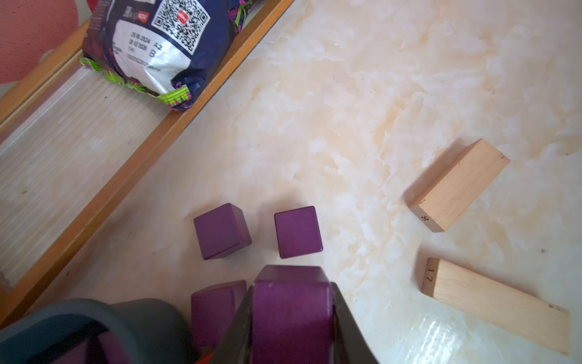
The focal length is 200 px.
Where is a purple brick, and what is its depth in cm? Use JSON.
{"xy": [223, 234], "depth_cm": 14.3}
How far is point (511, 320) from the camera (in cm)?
12.6
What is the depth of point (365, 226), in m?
0.163
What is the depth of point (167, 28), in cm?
14.0
